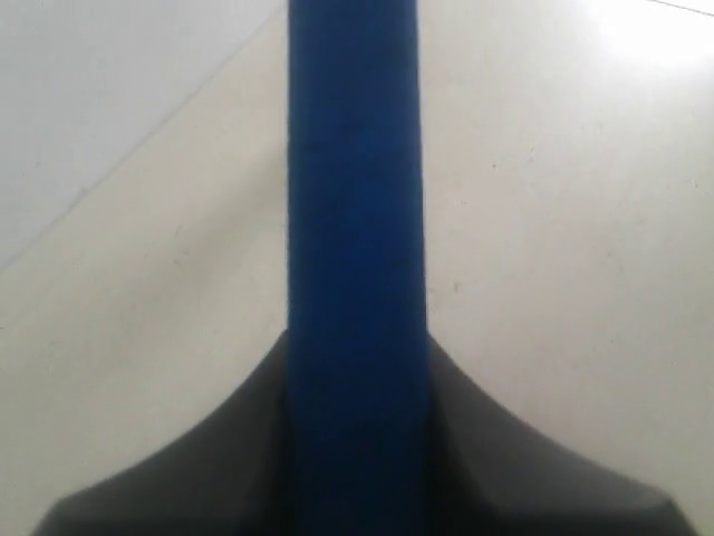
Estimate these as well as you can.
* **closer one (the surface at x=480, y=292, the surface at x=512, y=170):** The surface at x=480, y=292
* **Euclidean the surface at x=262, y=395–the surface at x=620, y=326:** 464 mm
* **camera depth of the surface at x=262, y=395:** 85 mm
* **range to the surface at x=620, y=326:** 477 mm
